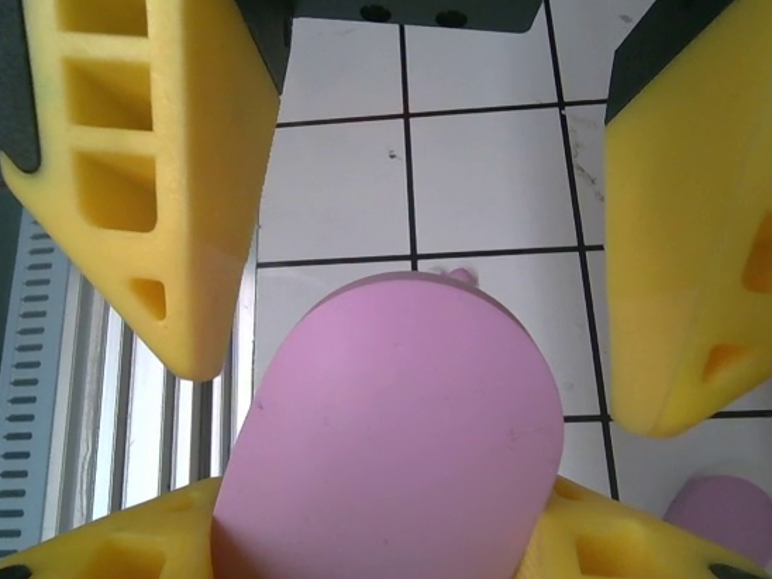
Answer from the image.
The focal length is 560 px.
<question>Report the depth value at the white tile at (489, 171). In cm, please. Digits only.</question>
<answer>35.1</answer>
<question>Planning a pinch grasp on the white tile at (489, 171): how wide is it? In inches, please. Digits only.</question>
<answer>3.7</answer>
